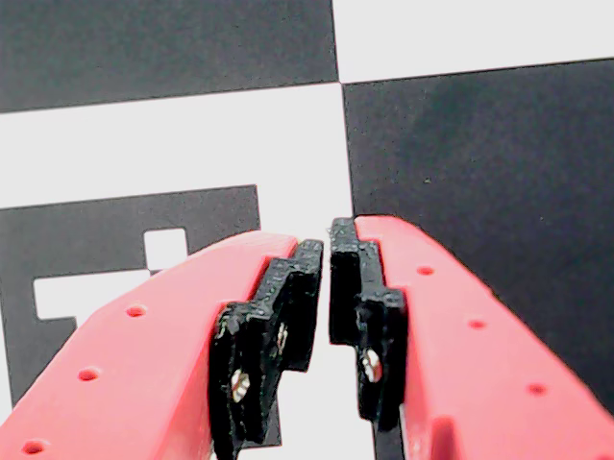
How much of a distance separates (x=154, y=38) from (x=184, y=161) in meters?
0.021

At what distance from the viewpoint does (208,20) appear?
10.4 centimetres

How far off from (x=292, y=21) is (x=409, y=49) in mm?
20

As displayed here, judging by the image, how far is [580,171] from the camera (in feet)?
0.341

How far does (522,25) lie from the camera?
0.334 ft

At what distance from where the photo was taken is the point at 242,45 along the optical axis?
0.104m

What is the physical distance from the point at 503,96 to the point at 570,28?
1.6 centimetres

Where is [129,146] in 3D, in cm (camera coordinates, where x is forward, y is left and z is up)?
(10.7, 3.0, 1.4)

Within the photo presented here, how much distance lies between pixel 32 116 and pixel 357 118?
5.6 cm

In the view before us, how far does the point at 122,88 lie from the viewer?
10.6 cm

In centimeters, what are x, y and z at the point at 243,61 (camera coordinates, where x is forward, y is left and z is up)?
(10.4, 1.1, 2.8)

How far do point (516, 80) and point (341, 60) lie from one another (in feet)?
0.097

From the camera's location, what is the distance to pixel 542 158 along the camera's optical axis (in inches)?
4.09

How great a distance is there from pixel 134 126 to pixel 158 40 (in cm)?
1.5

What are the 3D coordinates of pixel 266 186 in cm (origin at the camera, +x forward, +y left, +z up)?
(10.6, 0.7, 0.7)

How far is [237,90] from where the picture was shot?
4.13 inches

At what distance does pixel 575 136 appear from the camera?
103mm

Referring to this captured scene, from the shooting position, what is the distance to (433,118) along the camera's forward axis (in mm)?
104
